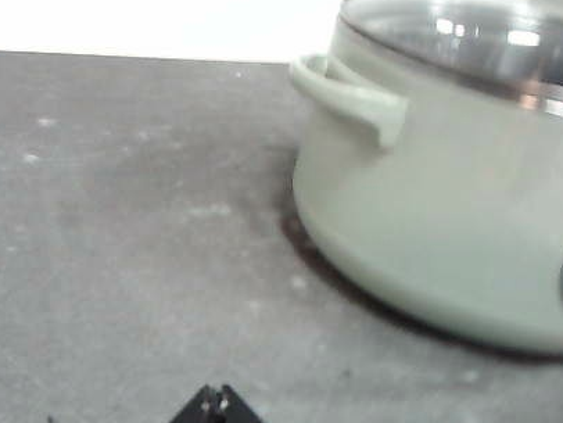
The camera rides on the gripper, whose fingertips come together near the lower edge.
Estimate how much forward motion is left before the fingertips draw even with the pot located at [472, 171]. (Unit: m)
0.171
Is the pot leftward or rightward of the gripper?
right
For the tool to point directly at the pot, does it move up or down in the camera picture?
up
